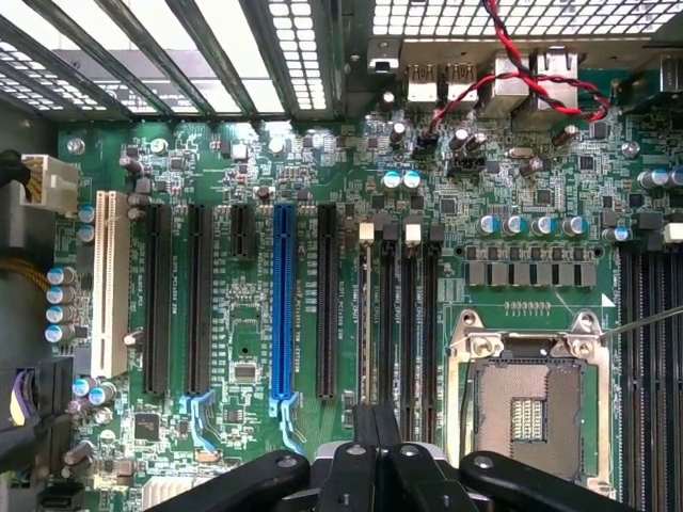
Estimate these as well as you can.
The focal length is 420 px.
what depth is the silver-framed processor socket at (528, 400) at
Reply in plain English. In camera coordinates, the silver-framed processor socket at (528, 400) has a depth of 19.8 centimetres.
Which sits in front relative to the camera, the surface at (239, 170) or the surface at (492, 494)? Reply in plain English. Looking at the surface at (239, 170) and the surface at (492, 494), the camera sits closer to the surface at (492, 494).
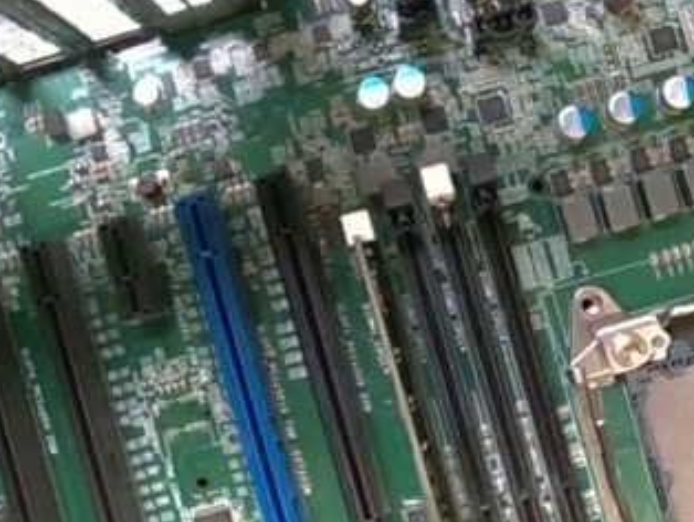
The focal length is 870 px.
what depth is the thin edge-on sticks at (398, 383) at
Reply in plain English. In camera coordinates, the thin edge-on sticks at (398, 383) has a depth of 21.8 centimetres.
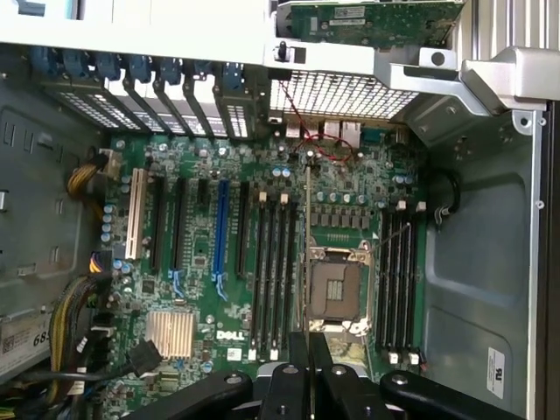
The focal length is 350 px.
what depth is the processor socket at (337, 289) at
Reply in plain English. In camera coordinates, the processor socket at (337, 289) has a depth of 34.5 centimetres.
